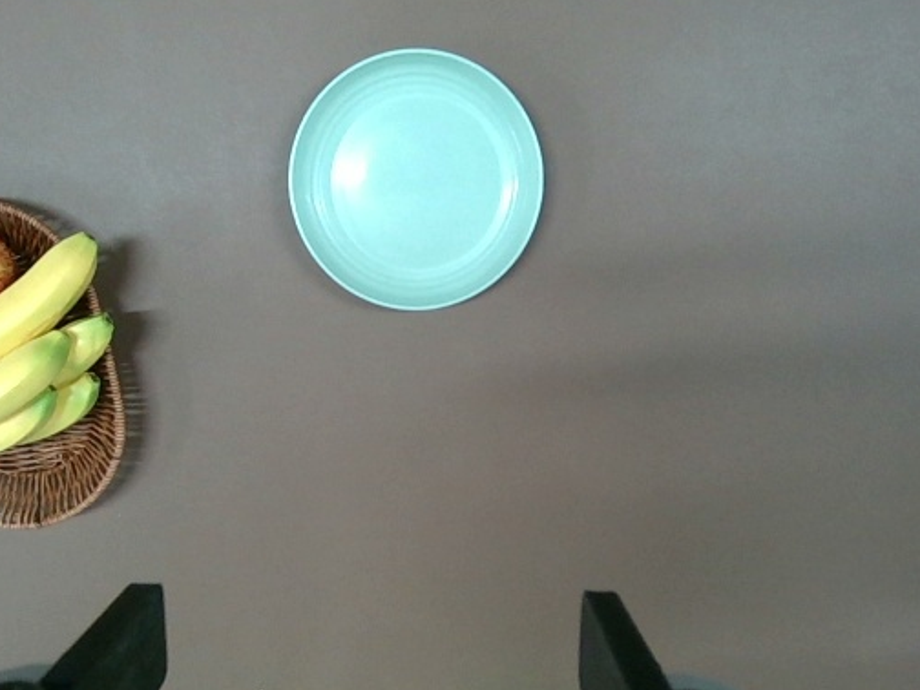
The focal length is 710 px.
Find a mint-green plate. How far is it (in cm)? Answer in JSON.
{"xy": [417, 179], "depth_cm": 57.2}
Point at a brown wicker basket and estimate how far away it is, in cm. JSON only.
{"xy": [10, 493], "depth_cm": 60.7}
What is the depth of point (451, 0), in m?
0.55
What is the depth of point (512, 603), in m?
0.66
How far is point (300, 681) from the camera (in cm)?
67.5
